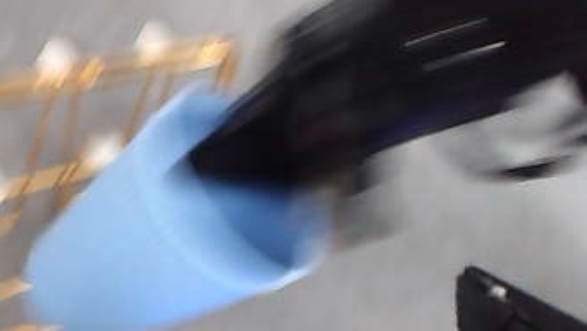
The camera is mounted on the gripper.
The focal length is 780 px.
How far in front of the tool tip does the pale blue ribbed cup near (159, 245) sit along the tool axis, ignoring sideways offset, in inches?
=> Approx. 5.8 in.
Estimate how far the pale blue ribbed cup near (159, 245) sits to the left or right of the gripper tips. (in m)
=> I'd say 0.016 m to the left.
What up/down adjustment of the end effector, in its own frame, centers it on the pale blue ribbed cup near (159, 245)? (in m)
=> You'd move 0.070 m down.
